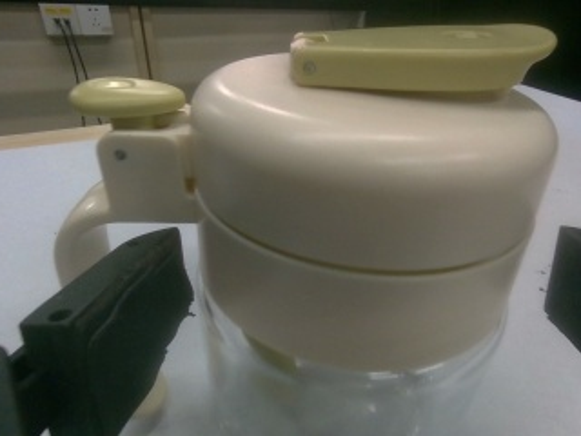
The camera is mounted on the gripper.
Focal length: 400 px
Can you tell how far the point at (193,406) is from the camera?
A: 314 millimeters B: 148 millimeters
B
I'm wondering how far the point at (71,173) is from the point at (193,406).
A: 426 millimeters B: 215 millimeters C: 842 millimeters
B
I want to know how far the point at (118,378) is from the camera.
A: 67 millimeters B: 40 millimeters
A
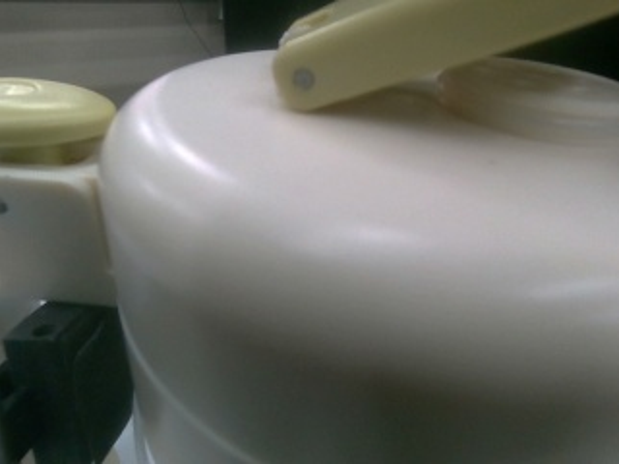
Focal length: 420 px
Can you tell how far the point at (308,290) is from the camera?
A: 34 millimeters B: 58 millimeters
A
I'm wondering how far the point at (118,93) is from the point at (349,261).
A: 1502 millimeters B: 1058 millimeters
A
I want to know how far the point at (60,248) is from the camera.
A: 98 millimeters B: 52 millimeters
B
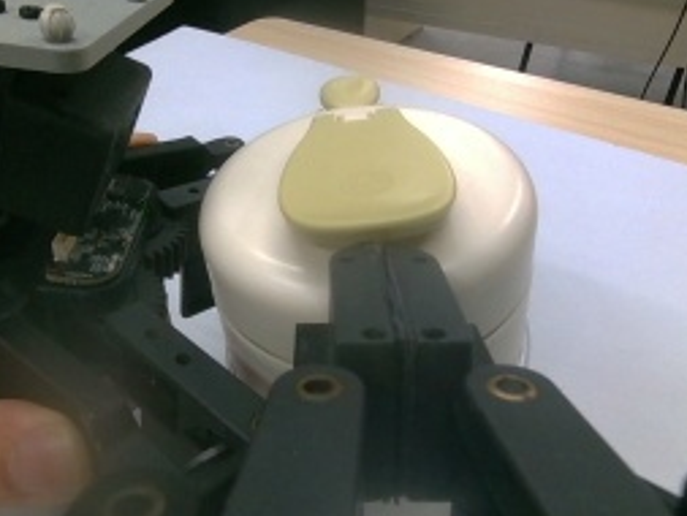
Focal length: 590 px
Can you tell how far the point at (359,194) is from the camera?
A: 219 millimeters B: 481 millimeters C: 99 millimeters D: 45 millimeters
C
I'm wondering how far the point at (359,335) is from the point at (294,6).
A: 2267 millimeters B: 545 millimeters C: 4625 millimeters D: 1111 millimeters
D
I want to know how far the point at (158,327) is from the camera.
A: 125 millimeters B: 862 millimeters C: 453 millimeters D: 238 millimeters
A
